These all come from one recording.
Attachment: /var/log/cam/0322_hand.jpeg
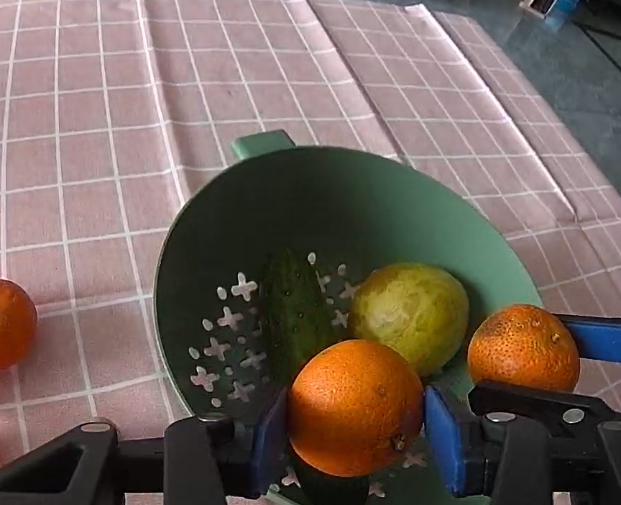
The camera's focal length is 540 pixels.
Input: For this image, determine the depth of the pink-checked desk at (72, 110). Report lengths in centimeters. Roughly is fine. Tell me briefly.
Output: About 35 centimetres from the camera.
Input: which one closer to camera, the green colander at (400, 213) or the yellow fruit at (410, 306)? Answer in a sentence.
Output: It's the yellow fruit.
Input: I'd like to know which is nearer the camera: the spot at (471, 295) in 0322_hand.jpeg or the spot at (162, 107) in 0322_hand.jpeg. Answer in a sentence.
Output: The spot at (471, 295) in 0322_hand.jpeg is closest.
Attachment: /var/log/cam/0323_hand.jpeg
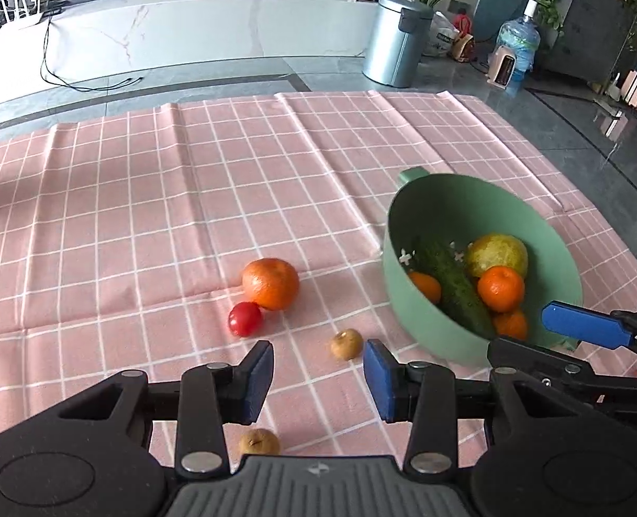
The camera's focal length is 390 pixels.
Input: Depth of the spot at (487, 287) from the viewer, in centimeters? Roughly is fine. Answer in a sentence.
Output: I'd estimate 31 centimetres.
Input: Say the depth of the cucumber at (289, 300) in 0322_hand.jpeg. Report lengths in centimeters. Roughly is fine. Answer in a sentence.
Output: I'd estimate 27 centimetres.
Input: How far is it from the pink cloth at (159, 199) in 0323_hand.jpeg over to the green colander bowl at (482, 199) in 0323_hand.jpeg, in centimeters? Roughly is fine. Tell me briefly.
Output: Around 34 centimetres, point to point.
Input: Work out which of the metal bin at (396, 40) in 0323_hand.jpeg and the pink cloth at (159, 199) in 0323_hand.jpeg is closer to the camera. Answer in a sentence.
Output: The nearer one is the pink cloth.
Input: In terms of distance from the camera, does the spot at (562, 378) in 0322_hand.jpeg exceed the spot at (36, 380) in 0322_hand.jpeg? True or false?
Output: false
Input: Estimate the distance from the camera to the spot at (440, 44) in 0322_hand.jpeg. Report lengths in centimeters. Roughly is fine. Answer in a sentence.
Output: The depth is 57 centimetres.
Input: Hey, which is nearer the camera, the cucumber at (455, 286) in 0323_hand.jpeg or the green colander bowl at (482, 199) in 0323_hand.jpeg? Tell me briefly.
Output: The cucumber, it seems.
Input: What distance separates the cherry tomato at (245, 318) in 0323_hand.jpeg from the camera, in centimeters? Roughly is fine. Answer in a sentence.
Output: The camera is 30 centimetres from the cherry tomato at (245, 318) in 0323_hand.jpeg.
